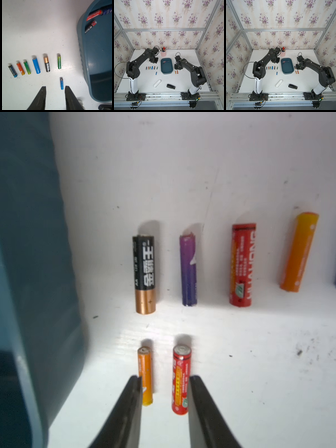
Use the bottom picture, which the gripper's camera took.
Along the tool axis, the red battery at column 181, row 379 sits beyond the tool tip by 0.03 metres.
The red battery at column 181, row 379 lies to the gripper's right.
